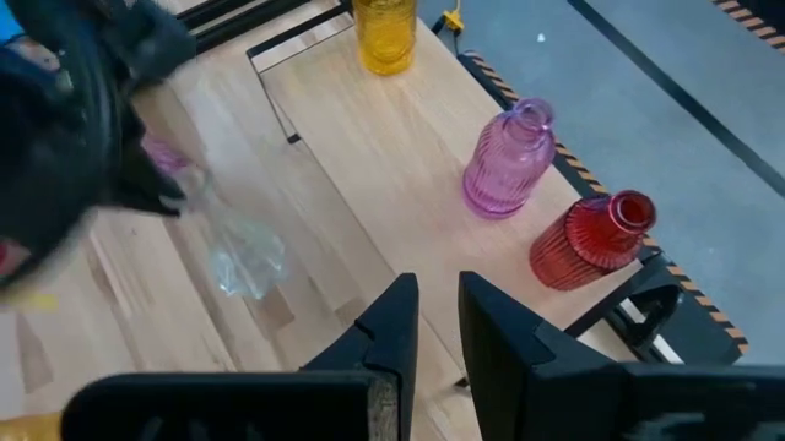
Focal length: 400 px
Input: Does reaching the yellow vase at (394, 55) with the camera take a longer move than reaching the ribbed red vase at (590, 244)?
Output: Yes.
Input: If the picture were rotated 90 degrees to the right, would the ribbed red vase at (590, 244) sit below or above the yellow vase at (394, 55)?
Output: Below.
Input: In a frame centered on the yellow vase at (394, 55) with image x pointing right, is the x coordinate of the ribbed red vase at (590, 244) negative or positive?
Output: Positive.
